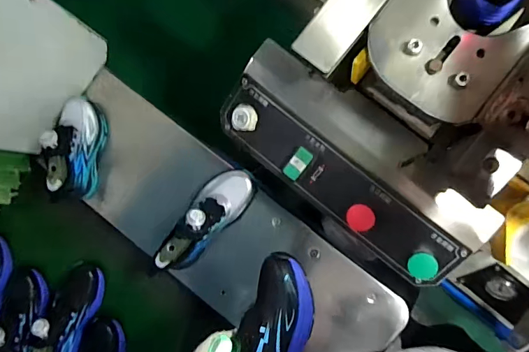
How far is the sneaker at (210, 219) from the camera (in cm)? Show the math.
Edge pixels: (249, 172), (155, 267)
Real span across the view ~ 24.2 cm
Apparent span = sqrt((249 - 155)**2 + (267 - 172)**2) = 134 px
Focal length ~ 400 px
Depth = focal length * real span / apparent span = 400 * 24.2 / 134 = 72.2 cm
